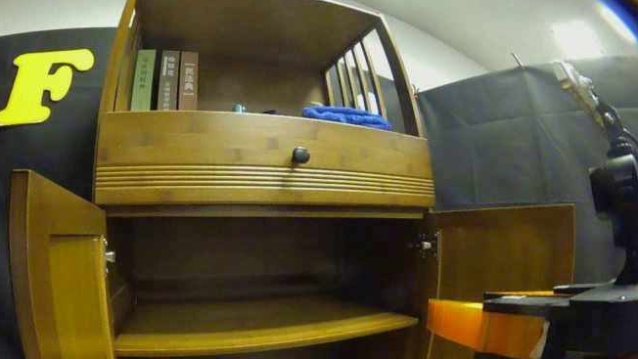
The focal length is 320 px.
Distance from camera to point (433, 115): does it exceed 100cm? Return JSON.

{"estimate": true}

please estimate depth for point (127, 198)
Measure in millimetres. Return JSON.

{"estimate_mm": 343}

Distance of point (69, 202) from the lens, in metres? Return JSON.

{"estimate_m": 0.168}

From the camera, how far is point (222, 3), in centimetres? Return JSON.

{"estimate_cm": 62.2}

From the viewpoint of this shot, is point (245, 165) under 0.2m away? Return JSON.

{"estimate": false}

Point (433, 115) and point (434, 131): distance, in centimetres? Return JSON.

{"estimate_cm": 9.2}

